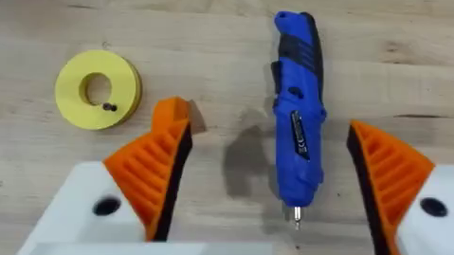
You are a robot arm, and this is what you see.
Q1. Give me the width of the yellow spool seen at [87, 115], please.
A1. 0.093m

